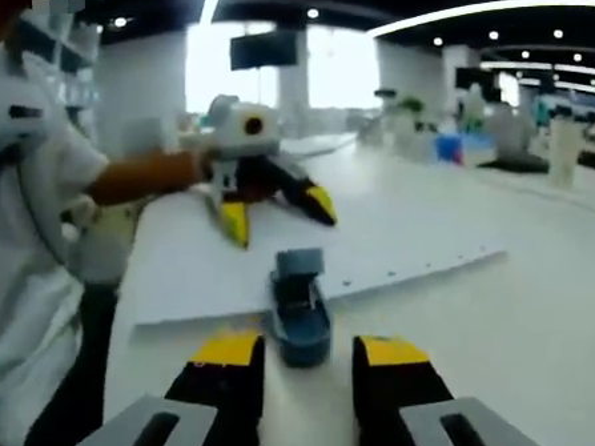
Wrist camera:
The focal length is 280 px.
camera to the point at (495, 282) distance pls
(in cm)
Roughly 17 cm.
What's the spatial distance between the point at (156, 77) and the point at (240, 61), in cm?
Approximately 247 cm.
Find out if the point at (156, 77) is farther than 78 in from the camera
yes
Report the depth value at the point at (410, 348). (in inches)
It's roughly 4 in from the lens.
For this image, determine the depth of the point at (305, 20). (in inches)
I'd say 159 in.
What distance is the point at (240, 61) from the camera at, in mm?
About 2104 mm from the camera.
